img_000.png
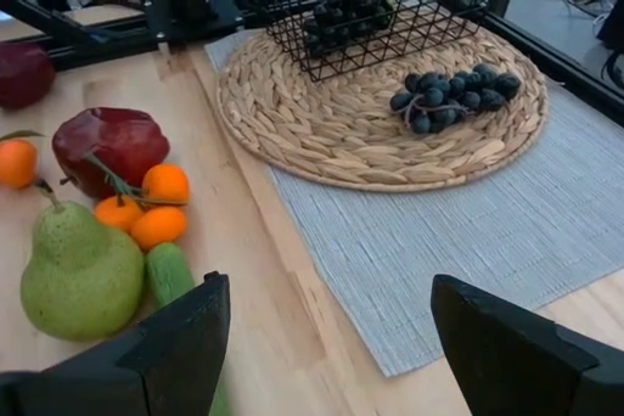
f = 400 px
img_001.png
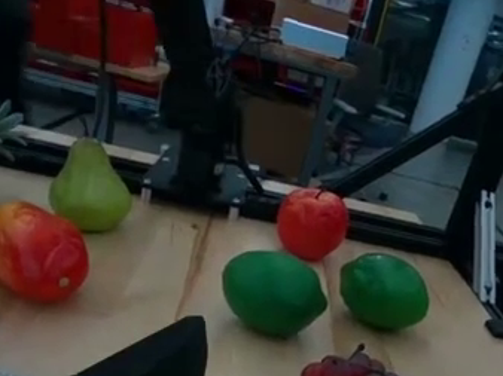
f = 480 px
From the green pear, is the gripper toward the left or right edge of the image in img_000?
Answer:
right
